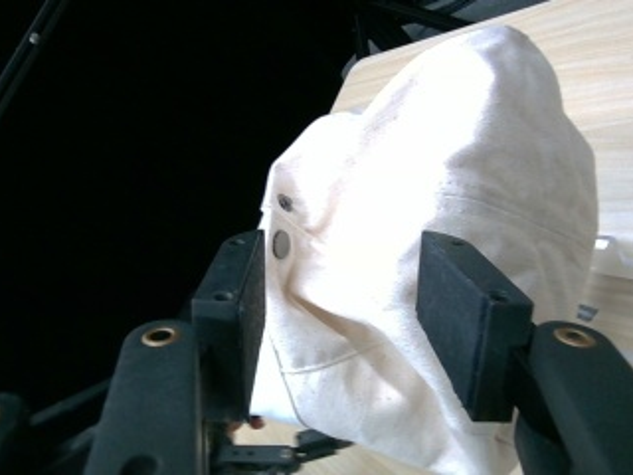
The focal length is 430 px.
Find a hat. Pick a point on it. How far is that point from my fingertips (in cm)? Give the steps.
Where the fingertips would meet: pixel (339, 262), depth ≈ 11.2 cm
Hat: pixel (483, 149), depth ≈ 15.5 cm
Ahead = object depth − fingertip depth = 15.5 − 11.2 = 4.3 cm
Right of the fingertips ≈ 5.5 cm
Down from the fingertips ≈ -3.8 cm
Straight-line distance = √(ahead² + right² + down²) = √(4.3² + 5.5² + (-3.8)²) = 7.9 cm
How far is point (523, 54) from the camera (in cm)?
17.1
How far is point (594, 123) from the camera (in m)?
0.354
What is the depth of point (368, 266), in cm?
16.5
